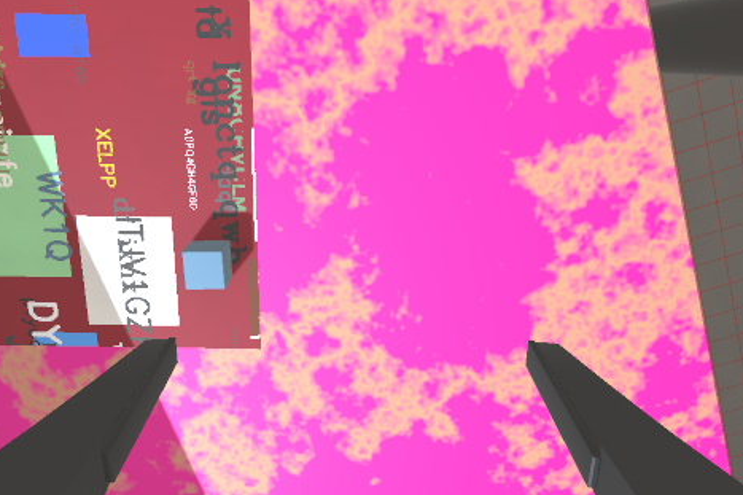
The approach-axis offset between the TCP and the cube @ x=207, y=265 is 0.208 m.
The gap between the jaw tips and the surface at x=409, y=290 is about 0.247 m.
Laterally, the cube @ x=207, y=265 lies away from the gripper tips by 0.080 m left.
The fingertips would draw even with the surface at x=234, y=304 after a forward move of 0.229 m.
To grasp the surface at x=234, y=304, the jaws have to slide left.
